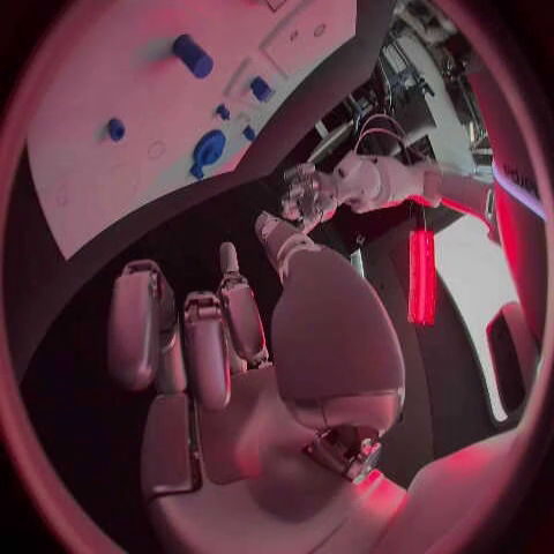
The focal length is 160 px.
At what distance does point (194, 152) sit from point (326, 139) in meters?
1.595

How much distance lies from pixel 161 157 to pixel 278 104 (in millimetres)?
244

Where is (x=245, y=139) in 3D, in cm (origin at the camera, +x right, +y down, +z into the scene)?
(-6.0, -24.2, 28.5)

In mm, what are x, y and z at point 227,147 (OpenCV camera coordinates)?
(-91, -211, 265)

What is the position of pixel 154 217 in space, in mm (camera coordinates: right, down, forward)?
(-243, -98, 253)

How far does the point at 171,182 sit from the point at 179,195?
0.081 m

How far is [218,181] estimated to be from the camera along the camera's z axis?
1.262ft

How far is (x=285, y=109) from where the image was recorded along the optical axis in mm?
285

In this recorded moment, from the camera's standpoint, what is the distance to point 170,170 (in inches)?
7.24

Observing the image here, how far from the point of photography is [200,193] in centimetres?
35.3

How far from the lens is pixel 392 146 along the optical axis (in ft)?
2.943

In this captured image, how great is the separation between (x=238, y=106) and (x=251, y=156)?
22.7cm

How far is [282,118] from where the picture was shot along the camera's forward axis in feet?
1.037

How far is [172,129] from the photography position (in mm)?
128

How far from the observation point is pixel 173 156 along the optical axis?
16.7 centimetres

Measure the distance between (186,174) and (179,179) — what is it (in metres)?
0.015

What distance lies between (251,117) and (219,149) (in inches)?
3.26

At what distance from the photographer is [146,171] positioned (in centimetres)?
14.1
